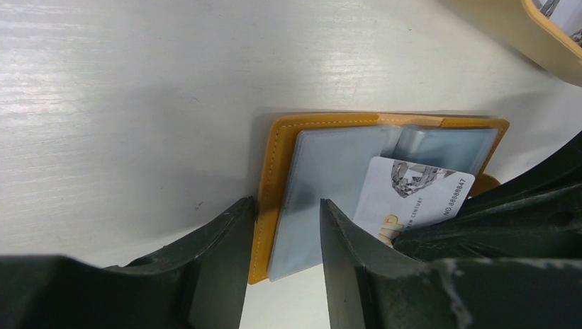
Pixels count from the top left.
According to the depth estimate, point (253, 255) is 167 mm from the camera.
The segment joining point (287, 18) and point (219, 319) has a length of 101 mm.
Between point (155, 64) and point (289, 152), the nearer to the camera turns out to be point (155, 64).
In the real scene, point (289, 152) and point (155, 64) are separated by 64 mm, point to point.
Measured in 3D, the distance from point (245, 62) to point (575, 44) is 124 mm.
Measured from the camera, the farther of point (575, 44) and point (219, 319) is point (575, 44).
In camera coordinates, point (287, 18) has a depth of 111 mm.
